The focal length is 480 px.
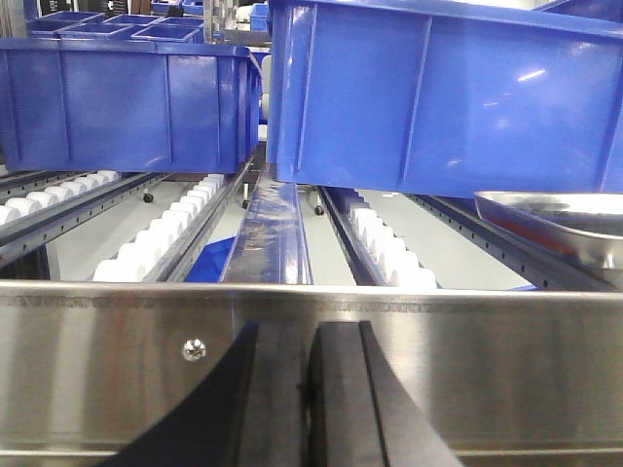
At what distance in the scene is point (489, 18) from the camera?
0.42 metres

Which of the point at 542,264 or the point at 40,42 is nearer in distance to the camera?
the point at 542,264

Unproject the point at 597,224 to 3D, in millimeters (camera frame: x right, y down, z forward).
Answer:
(285, 11, 463)

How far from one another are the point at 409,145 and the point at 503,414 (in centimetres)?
30.4

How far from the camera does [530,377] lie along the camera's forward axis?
0.632 ft

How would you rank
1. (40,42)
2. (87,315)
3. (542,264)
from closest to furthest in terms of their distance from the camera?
(87,315), (542,264), (40,42)

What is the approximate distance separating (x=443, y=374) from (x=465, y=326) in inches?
0.81

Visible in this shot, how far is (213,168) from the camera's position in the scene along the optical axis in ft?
2.24

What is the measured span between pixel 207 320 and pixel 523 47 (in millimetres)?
396

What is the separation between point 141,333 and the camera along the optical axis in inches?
7.24

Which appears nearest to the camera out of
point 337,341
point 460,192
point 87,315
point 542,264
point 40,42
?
point 337,341

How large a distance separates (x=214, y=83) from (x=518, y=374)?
550 millimetres

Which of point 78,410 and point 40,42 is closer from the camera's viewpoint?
point 78,410

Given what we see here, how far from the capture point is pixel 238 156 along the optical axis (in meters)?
0.71

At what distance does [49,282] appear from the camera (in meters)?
0.18

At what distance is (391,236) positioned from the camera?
402mm

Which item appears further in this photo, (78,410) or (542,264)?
(542,264)

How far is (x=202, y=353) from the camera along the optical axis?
0.18m

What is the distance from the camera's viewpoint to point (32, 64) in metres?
0.63

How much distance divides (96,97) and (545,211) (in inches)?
21.84

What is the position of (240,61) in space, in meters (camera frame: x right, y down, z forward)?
(-0.080, -0.210, 0.672)

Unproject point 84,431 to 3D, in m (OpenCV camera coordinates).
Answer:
(-0.083, 0.085, 0.189)

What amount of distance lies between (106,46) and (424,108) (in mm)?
423
